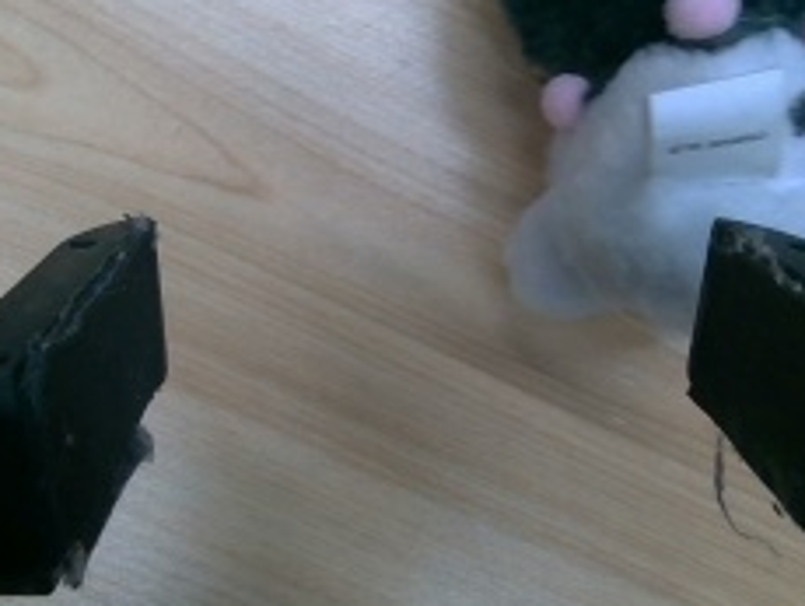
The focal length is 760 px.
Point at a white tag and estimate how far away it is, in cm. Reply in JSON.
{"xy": [719, 120], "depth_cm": 10.1}
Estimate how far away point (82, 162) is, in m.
0.150
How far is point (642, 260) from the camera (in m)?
0.115
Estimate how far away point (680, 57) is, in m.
0.118
